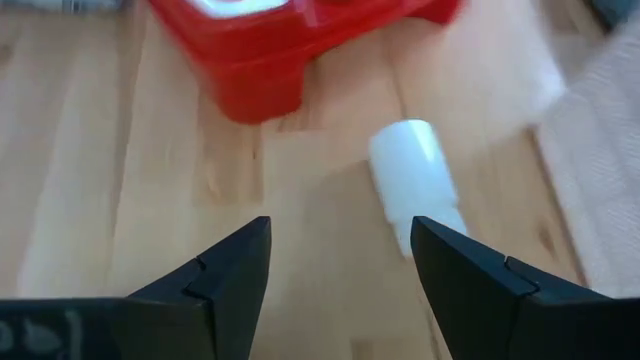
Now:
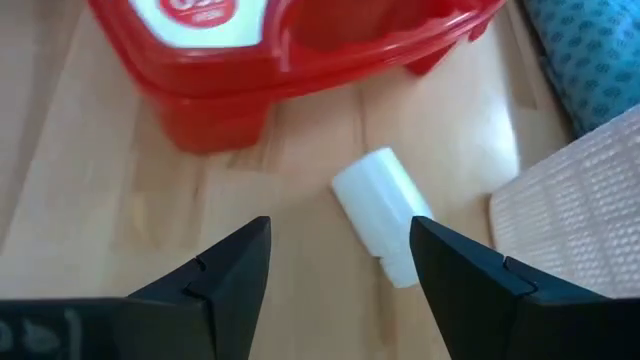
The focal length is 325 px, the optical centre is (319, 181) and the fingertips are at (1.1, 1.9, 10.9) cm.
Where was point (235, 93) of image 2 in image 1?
[273, 52]
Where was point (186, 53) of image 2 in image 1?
[230, 22]
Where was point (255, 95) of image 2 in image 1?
[288, 55]
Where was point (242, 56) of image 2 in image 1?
[273, 16]
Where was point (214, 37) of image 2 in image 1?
[251, 3]
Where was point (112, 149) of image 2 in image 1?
[183, 128]
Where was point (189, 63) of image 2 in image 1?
[233, 30]
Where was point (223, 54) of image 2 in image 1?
[259, 17]
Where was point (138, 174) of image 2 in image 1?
[206, 144]
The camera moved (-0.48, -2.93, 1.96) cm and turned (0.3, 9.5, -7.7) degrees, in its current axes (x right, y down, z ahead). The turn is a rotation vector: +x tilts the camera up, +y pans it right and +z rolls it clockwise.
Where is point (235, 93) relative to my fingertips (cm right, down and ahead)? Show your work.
Same point in image 1: (273, 52)
Lens distortion: small
With the camera's turn undone = (273, 52) rotated by (-0.3, -9.5, 7.7) degrees = (235, 41)
Parallax in y = 41 − 93 = -52 px
Pixels from centre = 41 − 181 = -140 px
Depth = (focal length × move down − pixels from centre × move ahead) / parallax = (325 × (-2.93) − (-140) × 1.96) / (-52) = (-952.25 − (-274.4)) / (-52) = -677.85 / (-52) = 13.0 cm
Right of the camera = (x − centre x) × depth / focal length = (235 − 319) × 13.0 / 325 = -3.4 cm
Down from the camera = (y − centre y) × depth / focal length = (93 − 181) × 13.0 / 325 = -3.5 cm
From the fingertips = (right, down, depth) − fingertips = (-3.4, -3.5, 13.0) − (1.1, 1.9, 10.9) = (-4.5, -5.4, 2.1) cm
If I closed now, would that point be between the fingertips? no
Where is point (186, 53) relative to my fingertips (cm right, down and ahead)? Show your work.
Same point in image 1: (230, 22)
Lens distortion: small
With the camera's turn undone = (230, 22) rotated by (-0.3, -9.5, 7.7) degrees = (193, 0)
Parallax in y = 0 − 53 = -53 px
Pixels from centre = 0 − 181 = -181 px
Depth = (focal length × move down − pixels from centre × move ahead) / parallax = (325 × (-2.93) − (-181) × 1.96) / (-53) = (-952.25 − (-354.76)) / (-53) = -597.49 / (-53) = 11.3 cm
Right of the camera = (x − centre x) × depth / focal length = (186 − 319) × 11.3 / 325 = -4.6 cm
Down from the camera = (y − centre y) × depth / focal length = (53 − 181) × 11.3 / 325 = -4.5 cm
From the fingertips = (right, down, depth) − fingertips = (-4.6, -4.5, 11.3) − (1.1, 1.9, 10.9) = (-5.7, -6.4, 0.4) cm
If I closed now, would that point be between the fingertips? no
